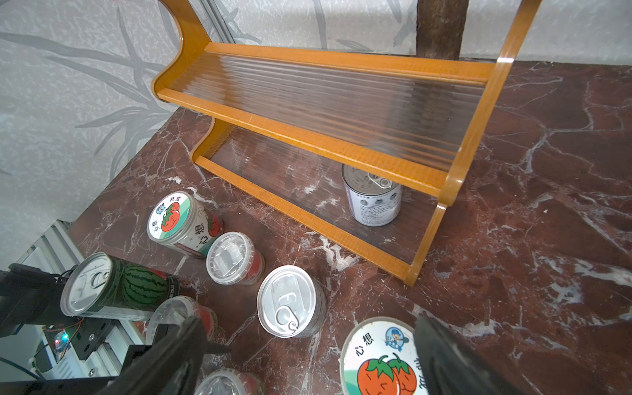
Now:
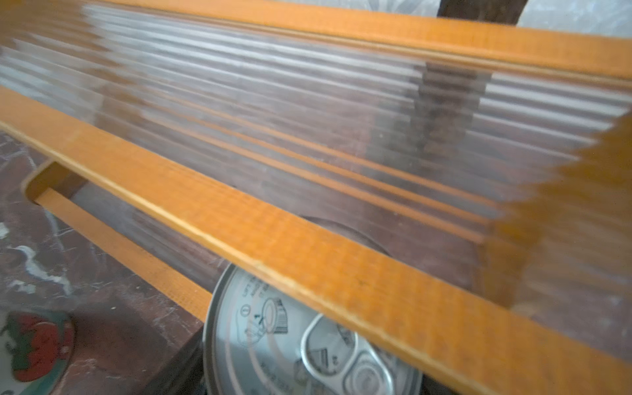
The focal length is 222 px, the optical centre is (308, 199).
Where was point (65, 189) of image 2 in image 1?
[207, 155]
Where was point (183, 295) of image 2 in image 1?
[276, 202]
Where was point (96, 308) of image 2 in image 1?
[231, 213]
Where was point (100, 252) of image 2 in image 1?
[229, 188]
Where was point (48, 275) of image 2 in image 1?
[205, 199]
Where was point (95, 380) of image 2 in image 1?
hidden
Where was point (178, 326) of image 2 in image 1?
[272, 220]
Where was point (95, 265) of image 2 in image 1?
[227, 194]
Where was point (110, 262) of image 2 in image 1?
[234, 193]
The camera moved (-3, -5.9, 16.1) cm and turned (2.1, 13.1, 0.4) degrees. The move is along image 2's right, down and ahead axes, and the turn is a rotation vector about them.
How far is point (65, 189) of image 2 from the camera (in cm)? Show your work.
Match in image 1: (207, 155)
Lens distortion: small
With the camera's turn undone = (207, 155) rotated by (-2.1, -13.1, -0.4) degrees = (138, 159)
Parallax in x = 138 - 65 = 73 px
Pixels from centre = 138 - 308 = -170 px
Depth = (focal length × move right - pixels from centre × move ahead) / parallax = (222 × (-3) - (-170) × 16.1) / 73 = (-666 - (-2737)) / 73 = 2071 / 73 = 28.4 cm
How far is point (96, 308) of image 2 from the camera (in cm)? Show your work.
Match in image 1: (231, 213)
Lens distortion: small, but non-square pixels can throw off triangulation
Depth ≈ 22.1 cm
